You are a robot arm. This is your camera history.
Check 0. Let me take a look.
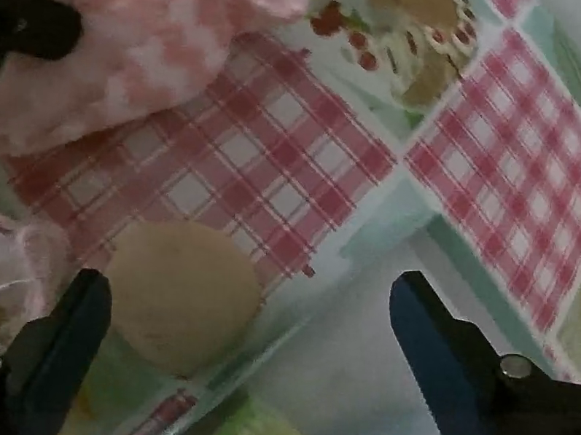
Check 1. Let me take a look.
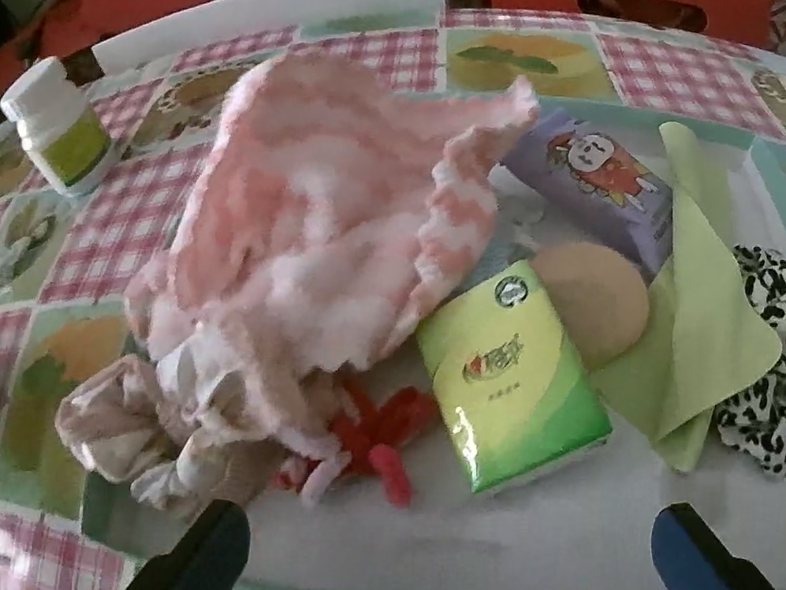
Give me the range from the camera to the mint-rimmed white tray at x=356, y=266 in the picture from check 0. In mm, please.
That's 164 mm.
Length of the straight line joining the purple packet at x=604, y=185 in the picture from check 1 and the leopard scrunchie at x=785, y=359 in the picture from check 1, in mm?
approx 99 mm
